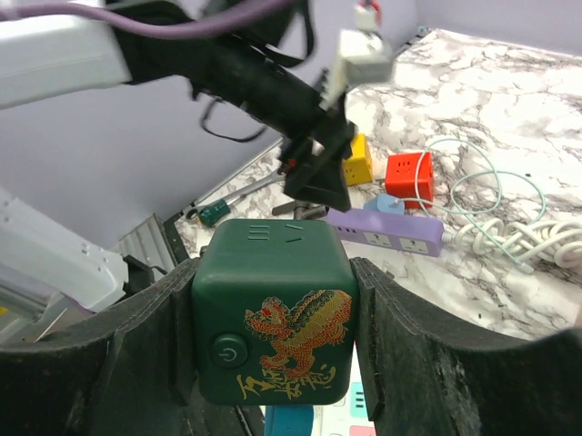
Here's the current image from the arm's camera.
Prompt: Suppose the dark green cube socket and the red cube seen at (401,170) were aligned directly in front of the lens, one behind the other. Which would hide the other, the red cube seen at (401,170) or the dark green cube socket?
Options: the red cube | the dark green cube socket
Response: the dark green cube socket

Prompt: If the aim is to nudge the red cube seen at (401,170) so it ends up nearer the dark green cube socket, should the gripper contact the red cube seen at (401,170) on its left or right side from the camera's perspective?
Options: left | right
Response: right

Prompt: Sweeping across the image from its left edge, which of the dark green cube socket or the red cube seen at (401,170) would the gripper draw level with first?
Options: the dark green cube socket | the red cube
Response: the dark green cube socket

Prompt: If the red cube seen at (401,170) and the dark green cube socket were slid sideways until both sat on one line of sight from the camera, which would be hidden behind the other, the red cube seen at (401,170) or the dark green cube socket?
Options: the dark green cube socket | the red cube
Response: the red cube

